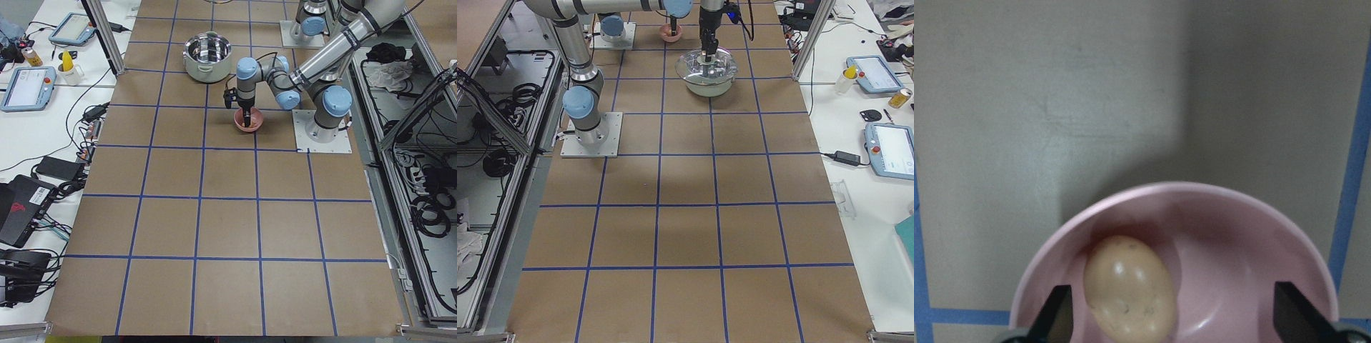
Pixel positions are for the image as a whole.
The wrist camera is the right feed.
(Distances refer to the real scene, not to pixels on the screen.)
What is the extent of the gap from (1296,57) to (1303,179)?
64 millimetres

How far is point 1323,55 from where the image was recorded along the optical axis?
166 millimetres

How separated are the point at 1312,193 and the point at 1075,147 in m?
0.13

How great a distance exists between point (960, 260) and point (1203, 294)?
0.449 feet

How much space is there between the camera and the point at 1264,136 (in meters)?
0.17

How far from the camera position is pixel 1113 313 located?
0.15 metres

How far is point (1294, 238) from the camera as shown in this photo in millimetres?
129

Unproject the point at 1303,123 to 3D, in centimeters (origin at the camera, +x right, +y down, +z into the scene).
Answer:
(8.3, -2.5, 17.3)

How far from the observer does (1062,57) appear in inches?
6.38

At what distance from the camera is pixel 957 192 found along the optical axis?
0.18 m

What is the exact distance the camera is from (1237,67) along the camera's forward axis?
166 millimetres

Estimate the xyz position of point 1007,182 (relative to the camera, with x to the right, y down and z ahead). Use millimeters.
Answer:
(-74, 6, 175)

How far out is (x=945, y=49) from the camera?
159mm

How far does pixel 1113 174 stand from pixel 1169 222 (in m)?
0.04

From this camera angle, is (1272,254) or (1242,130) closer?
(1272,254)

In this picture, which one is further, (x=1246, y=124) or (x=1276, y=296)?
(x=1246, y=124)
